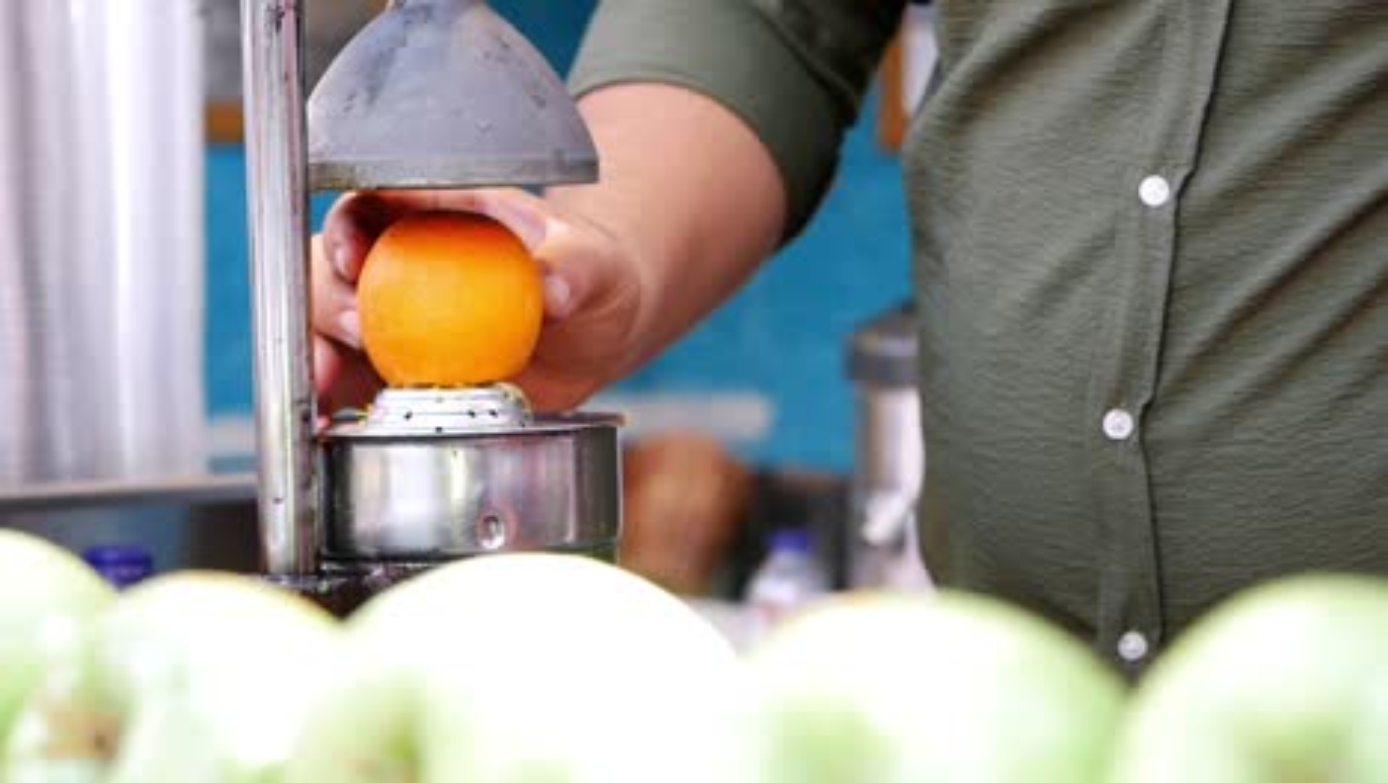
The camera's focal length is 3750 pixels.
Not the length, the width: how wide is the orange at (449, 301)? Something like 0.07 meters.
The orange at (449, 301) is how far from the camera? Roughly 1.46 meters.
